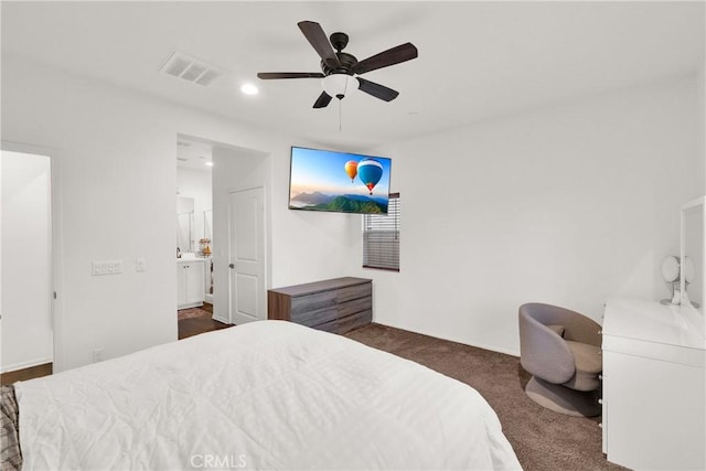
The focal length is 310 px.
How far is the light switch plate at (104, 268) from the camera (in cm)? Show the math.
Endpoints: (91, 268), (122, 266)
Physical size ≈ 26.8 cm
Size in pixels = √((122 - 91)² + (268 - 266)²) = 31 px
Depth = focal length × physical size / size in pixels = 310 × 26.8 / 31 = 268.0 cm
